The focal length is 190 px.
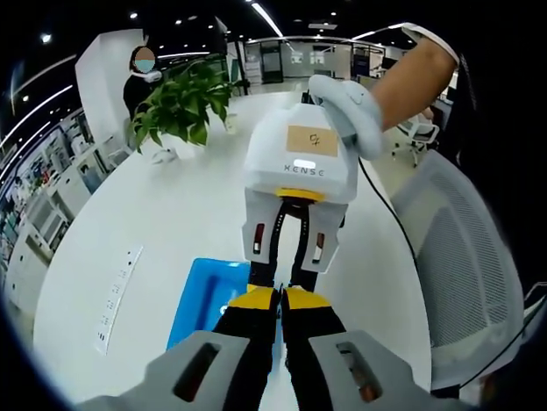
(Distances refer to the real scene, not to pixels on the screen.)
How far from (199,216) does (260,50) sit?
21.449 ft

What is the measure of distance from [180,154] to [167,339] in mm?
618

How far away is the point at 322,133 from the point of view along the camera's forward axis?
8.5 cm

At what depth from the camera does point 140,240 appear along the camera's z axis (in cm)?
36.4

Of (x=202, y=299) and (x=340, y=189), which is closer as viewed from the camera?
(x=340, y=189)

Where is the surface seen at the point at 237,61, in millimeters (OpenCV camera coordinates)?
(-346, -1317, 1311)

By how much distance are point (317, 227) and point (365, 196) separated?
1.029 ft

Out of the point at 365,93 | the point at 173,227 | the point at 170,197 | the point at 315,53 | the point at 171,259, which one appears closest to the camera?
the point at 365,93

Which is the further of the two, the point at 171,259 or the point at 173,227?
the point at 173,227

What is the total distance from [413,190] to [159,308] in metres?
0.563

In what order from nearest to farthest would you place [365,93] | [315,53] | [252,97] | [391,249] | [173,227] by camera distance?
[365,93] < [391,249] < [173,227] < [252,97] < [315,53]

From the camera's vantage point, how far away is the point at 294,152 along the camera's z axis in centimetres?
8.5

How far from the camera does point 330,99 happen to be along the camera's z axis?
8.8cm

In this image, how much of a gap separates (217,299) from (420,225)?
42.3 centimetres

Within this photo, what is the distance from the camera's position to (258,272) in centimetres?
15.5

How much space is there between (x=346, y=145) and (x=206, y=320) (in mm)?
291

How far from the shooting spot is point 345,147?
9.6cm

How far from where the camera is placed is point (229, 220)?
0.388m

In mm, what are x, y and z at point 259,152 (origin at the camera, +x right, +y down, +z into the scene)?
(-7, -26, 89)

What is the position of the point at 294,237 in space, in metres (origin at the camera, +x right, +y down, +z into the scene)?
(0.040, 0.060, 0.341)

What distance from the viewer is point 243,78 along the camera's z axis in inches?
58.05

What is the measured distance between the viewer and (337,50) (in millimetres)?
4074

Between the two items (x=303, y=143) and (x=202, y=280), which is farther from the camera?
(x=202, y=280)
